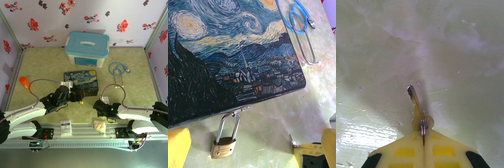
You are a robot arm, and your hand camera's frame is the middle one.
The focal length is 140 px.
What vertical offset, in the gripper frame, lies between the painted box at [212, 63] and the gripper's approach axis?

up 2.4 centimeters

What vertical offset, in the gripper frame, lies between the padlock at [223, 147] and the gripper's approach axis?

down 8.5 centimeters

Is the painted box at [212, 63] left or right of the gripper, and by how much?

left 4.3 centimeters

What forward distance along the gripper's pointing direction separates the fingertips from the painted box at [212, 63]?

5.8 centimeters

